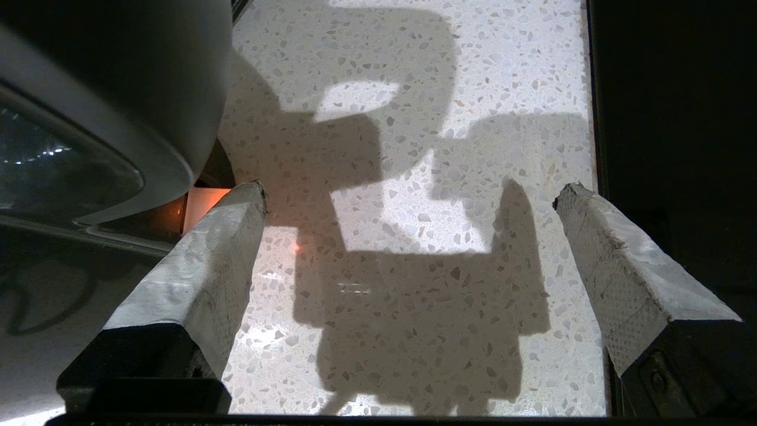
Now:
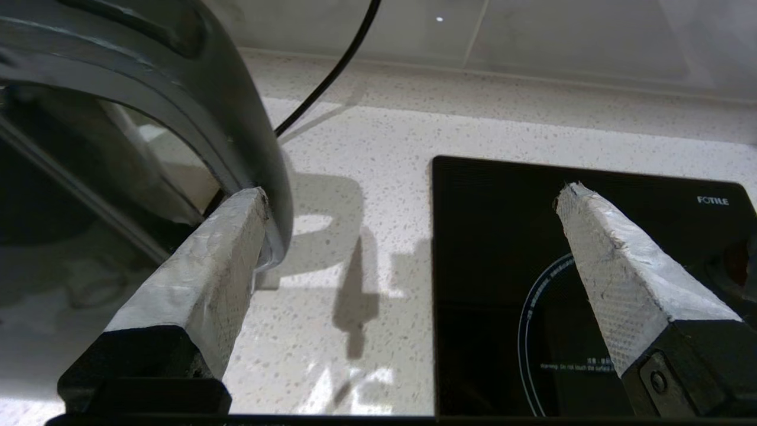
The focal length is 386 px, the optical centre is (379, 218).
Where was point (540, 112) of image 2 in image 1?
out of view
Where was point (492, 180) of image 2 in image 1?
out of view
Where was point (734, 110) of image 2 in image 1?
out of view
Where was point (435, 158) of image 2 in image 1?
out of view
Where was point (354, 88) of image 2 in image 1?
out of view
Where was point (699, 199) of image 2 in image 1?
out of view
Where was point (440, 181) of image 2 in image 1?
out of view
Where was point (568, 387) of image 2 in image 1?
out of view
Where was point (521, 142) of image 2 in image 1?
out of view
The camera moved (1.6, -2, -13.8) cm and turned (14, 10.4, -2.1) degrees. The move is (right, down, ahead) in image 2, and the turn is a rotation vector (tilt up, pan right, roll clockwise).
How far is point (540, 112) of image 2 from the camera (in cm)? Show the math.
Same point in image 1: out of view, so can't triangulate
Estimated depth ≈ 38.5 cm
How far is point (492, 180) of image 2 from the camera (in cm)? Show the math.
Same point in image 1: out of view, so can't triangulate
Estimated depth ≈ 37.0 cm
